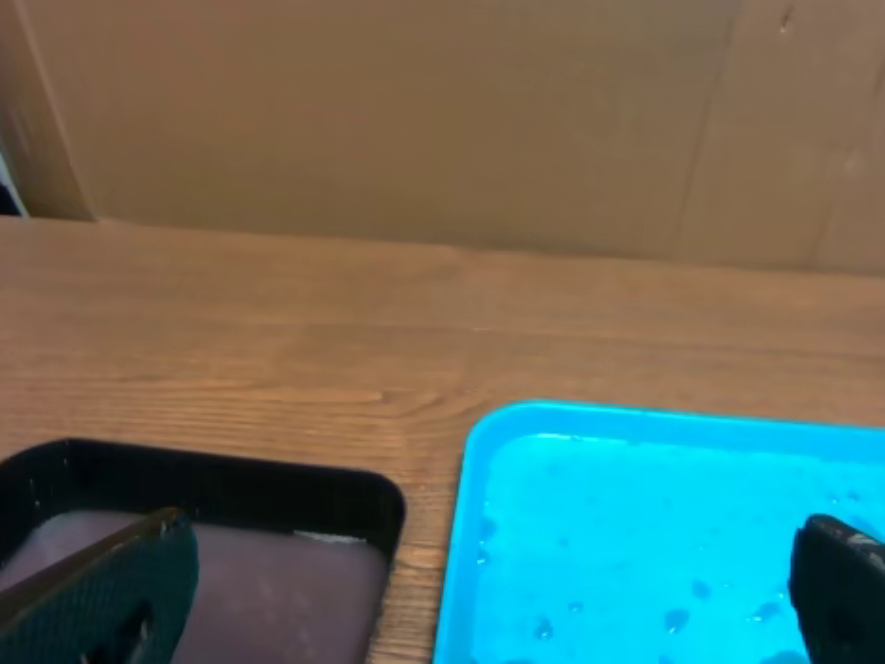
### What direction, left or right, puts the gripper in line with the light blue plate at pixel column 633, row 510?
Right, I think.

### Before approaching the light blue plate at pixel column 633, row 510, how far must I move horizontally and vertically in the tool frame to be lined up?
Move 7.4 cm right and 15.7 cm down.

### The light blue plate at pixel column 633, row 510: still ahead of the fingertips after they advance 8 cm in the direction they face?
yes

